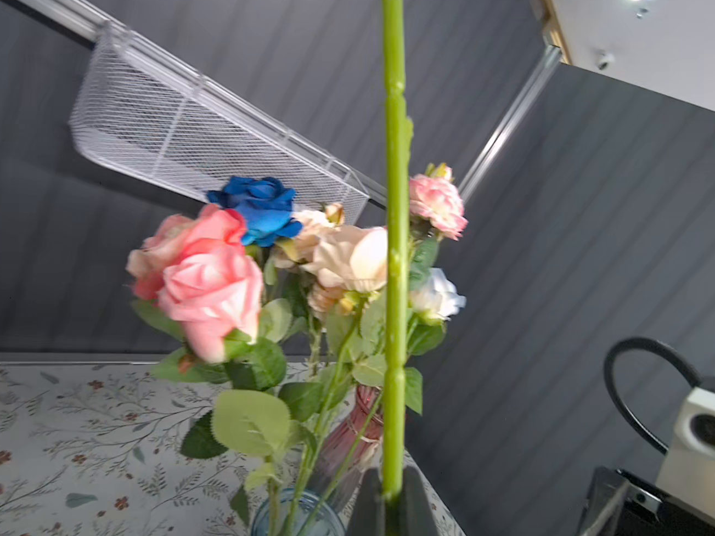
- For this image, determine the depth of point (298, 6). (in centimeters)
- Somewhere near 54.9 cm.
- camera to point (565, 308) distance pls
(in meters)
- Approximately 0.766 m.
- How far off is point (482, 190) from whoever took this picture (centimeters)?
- Point (482, 190) sits about 95.0 cm away.
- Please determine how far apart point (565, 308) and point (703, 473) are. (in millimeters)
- That's roughly 599 mm.
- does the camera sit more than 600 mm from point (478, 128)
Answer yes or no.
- Yes
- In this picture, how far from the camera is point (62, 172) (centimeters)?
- Depth: 52.0 cm.
